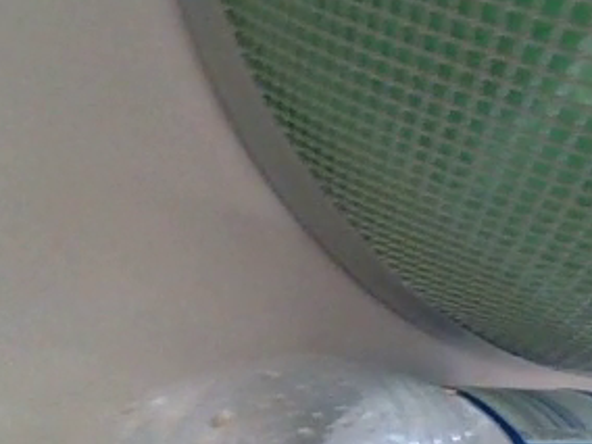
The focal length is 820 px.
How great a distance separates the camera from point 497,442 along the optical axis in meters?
0.111

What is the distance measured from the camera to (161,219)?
151 mm

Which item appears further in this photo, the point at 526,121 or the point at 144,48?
the point at 144,48

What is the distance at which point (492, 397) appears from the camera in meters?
0.126

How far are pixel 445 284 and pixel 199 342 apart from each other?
4.6 centimetres

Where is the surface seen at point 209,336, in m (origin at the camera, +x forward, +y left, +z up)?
(0.152, 0.015, -0.021)

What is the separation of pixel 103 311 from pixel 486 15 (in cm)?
8.4

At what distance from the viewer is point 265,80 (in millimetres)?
144

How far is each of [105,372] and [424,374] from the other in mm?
67

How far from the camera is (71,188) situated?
0.144 meters

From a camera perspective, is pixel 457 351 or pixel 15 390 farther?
pixel 457 351

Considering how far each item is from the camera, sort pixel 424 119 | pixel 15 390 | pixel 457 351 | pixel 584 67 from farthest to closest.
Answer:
pixel 457 351 → pixel 15 390 → pixel 424 119 → pixel 584 67

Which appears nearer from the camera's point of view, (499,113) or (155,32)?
(499,113)

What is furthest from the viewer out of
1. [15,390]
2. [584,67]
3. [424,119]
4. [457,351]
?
[457,351]

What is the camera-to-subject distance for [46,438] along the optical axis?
0.137m

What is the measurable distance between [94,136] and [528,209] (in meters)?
0.077

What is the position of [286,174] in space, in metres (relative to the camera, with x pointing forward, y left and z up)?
(0.154, 0.001, 0.009)

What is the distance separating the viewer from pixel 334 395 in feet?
0.340

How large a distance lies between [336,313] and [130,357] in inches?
1.64

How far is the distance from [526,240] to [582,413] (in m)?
0.038

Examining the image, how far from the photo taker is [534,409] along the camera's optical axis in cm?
12.7

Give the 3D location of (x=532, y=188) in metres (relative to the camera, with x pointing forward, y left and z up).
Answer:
(0.104, -0.031, 0.004)

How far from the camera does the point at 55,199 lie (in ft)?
0.469
